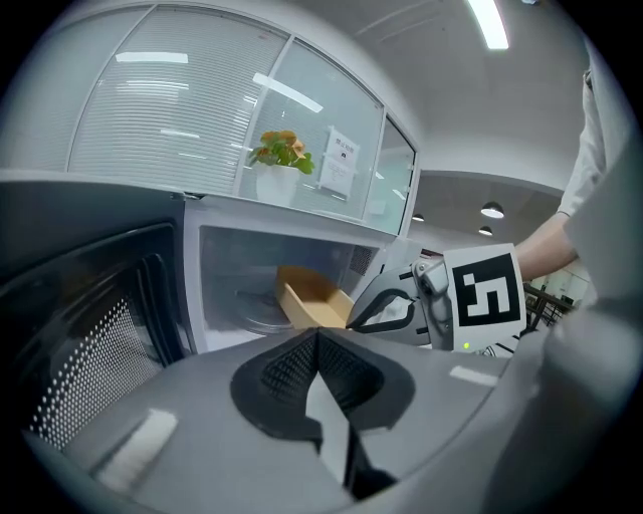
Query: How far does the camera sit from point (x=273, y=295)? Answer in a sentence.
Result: The image puts point (x=273, y=295) at a depth of 352 mm.
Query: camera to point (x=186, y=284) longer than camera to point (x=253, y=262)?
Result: No.
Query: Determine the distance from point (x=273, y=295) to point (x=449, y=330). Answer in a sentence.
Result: The real-world distance between point (x=273, y=295) and point (x=449, y=330) is approximately 338 mm.
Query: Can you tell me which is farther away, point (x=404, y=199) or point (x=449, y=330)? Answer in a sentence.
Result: Between point (x=449, y=330) and point (x=404, y=199), the one that lies farther from the camera is point (x=404, y=199).
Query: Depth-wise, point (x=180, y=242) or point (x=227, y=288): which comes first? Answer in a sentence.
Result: Between point (x=180, y=242) and point (x=227, y=288), the one closer to the camera is point (x=180, y=242).
